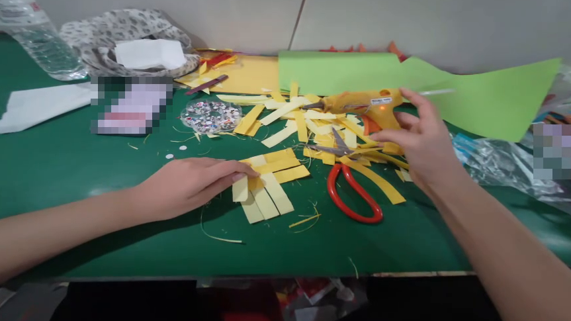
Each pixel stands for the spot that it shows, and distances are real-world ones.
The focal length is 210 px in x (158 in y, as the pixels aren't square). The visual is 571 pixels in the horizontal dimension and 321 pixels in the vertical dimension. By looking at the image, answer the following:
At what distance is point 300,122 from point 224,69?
26.0cm

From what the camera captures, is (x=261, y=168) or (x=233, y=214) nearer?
(x=233, y=214)

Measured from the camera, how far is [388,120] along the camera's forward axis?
0.252 metres

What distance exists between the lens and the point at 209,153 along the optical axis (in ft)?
0.970

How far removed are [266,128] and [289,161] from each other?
0.285 ft

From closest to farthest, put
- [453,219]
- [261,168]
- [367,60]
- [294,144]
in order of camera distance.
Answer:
1. [453,219]
2. [261,168]
3. [294,144]
4. [367,60]

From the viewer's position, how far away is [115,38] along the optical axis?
0.331 meters

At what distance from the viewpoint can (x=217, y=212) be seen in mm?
251

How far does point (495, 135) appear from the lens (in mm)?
441

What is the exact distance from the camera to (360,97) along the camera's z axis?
0.235m

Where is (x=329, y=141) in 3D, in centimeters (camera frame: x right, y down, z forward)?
(7.1, -4.2, 34.6)

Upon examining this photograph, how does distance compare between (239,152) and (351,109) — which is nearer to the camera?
(351,109)

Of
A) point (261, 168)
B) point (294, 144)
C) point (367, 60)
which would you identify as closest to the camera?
point (261, 168)

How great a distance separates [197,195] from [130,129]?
0.614 feet

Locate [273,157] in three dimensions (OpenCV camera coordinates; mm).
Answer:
(-18, -7, 308)

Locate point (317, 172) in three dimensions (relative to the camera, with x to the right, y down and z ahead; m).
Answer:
(0.044, 0.022, 0.310)

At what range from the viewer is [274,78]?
0.433 meters

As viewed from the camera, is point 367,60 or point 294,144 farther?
point 367,60

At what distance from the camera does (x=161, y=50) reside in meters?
0.355

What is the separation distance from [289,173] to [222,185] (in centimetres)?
9.8

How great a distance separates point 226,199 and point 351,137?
0.240 meters

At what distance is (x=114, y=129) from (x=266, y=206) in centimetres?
26.8

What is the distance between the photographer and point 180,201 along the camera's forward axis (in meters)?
0.209
